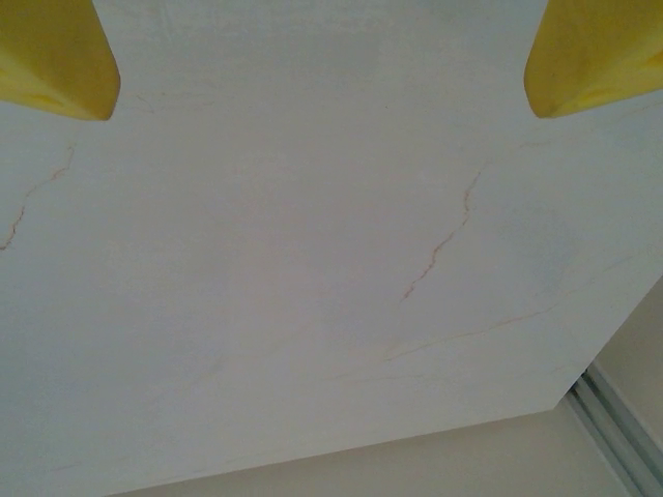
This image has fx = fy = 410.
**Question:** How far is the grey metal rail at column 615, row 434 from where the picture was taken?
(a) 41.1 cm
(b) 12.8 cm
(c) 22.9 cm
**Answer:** a

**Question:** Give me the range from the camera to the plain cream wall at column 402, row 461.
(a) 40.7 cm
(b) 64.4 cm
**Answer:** a

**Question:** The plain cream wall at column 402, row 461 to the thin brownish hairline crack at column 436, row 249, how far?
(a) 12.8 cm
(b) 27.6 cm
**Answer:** b

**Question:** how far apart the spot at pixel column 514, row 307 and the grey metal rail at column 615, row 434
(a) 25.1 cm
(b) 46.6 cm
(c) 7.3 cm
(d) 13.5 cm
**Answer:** a

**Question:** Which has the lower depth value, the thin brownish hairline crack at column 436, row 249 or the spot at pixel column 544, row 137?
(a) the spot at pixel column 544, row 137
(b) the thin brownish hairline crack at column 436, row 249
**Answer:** a

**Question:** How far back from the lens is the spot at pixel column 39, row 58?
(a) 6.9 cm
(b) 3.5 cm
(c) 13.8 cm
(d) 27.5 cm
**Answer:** a

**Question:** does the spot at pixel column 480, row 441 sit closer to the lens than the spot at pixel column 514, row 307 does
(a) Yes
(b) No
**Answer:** b

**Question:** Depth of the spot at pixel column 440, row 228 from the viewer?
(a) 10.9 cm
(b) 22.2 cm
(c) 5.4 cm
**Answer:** b

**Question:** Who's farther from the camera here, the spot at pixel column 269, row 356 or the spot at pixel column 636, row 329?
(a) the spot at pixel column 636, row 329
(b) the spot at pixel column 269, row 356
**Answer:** a

